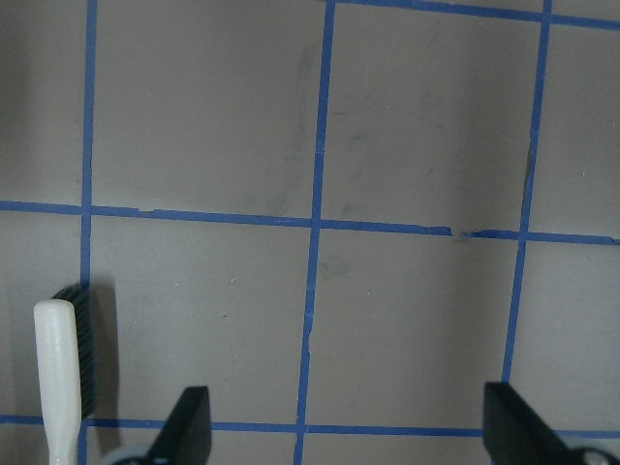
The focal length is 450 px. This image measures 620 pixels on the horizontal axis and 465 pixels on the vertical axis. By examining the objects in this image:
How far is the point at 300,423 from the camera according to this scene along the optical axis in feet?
1.70

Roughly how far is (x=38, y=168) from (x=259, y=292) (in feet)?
0.87

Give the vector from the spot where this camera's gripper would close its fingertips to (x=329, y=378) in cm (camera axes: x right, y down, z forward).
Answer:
(0.5, 11.1, 35.4)

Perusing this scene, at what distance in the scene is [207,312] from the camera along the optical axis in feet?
1.63

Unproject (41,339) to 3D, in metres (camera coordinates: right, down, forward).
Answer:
(-0.264, 0.106, 0.429)

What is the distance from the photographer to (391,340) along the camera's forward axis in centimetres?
51.3

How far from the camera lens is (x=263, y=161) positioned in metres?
0.48

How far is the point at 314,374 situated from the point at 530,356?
0.26 m

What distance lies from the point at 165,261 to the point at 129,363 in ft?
0.40

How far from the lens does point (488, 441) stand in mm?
141

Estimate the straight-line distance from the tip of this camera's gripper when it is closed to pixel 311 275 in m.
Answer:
0.34

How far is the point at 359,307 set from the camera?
0.51 metres

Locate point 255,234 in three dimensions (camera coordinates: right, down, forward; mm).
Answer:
(-66, 6, 490)

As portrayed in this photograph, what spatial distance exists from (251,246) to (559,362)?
0.39 metres

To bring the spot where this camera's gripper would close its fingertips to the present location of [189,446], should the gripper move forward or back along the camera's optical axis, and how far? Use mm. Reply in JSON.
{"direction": "back", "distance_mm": 39}

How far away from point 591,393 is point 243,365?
0.42m

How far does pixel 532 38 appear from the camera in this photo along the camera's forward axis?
1.596ft

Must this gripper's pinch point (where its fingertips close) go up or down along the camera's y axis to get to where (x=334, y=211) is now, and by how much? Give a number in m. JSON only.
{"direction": "up", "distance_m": 0.080}

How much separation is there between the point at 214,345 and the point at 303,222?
170 millimetres

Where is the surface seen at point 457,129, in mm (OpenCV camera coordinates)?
(156, -110, 492)

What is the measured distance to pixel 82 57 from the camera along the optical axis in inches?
18.00

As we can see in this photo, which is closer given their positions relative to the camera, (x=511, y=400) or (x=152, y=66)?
(x=511, y=400)

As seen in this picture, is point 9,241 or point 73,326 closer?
point 73,326

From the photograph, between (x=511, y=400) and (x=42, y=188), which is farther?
(x=42, y=188)

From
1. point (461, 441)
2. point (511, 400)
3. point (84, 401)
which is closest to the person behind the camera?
point (511, 400)

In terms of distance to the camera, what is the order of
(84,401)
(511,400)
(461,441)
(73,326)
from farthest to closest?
(461,441)
(84,401)
(73,326)
(511,400)

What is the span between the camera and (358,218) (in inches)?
19.50
